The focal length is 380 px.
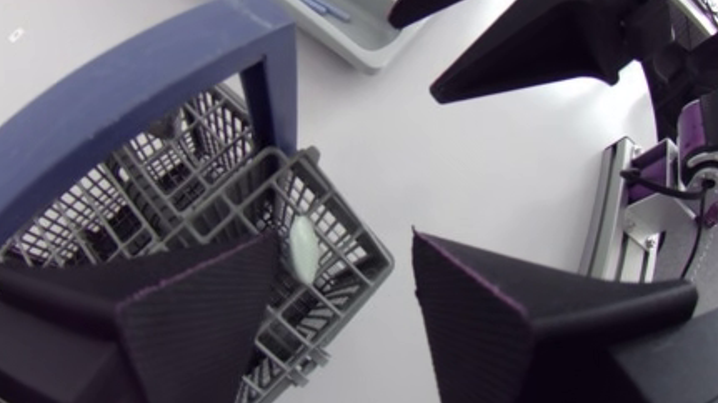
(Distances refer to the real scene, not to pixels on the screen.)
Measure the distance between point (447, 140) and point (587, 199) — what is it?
0.174 m

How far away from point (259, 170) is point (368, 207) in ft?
0.501

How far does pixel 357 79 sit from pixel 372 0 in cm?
8.5

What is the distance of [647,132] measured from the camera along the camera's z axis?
1.374 feet

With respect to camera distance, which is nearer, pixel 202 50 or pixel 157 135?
pixel 202 50

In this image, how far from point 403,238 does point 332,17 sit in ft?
0.727

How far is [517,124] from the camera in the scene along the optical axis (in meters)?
0.354

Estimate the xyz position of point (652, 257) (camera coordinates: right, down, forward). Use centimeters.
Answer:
(30.0, 7.2, 30.2)

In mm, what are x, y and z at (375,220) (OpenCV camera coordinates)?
(13, 15, 290)

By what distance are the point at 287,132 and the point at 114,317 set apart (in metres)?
0.105

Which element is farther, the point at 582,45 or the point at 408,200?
the point at 408,200

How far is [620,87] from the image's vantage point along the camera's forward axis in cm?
43.1

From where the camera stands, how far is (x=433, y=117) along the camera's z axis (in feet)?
1.084

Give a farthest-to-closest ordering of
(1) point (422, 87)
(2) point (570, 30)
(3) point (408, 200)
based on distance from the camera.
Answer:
(1) point (422, 87) → (3) point (408, 200) → (2) point (570, 30)

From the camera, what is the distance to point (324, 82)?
31.4cm

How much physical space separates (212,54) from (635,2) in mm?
146

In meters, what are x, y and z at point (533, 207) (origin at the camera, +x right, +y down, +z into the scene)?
(0.164, 0.010, 0.329)

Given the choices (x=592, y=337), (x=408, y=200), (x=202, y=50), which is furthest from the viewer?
(x=408, y=200)

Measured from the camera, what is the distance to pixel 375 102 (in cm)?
32.0

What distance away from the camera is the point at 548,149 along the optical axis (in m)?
0.355

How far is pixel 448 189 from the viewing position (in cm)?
31.2

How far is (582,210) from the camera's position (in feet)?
1.128

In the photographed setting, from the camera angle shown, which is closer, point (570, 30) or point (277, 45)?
point (277, 45)
